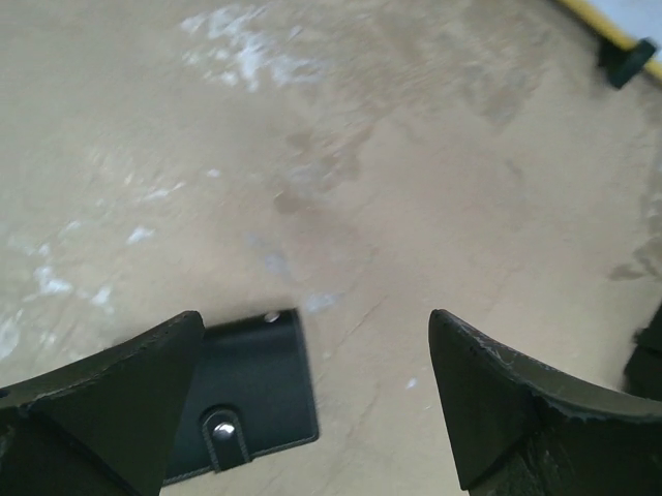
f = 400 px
Under 40 centimeters from the camera, the surface at x=223, y=43? Yes or no?

Yes

Could you estimate how far the surface at x=473, y=158 is from the camera (cm)? Leave out the unit.

26.6

please estimate depth for the surface at x=514, y=80
Give it in cm. Leave out the unit.

27.0

What depth does the camera see the surface at x=476, y=378 at (cm)? Leave out the unit.

9.9

Identify the one closer to the camera: the surface at x=323, y=42 or the surface at x=565, y=224.

surface at x=323, y=42

So how far away from us is the surface at x=327, y=190 in this picture (cm)? Leave out the unit.

24.1

Tell me the distance between the surface at x=327, y=190 and the surface at x=565, y=224. Give it in cm. Leave out the unit.

18.1

